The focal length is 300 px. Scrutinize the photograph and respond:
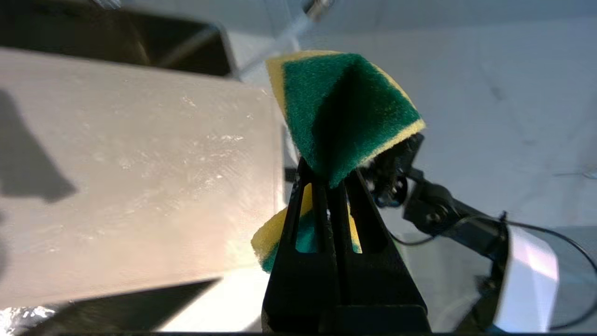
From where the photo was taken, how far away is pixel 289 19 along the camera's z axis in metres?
0.616

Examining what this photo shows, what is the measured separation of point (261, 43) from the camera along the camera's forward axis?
2.025 ft

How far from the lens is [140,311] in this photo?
0.324 metres
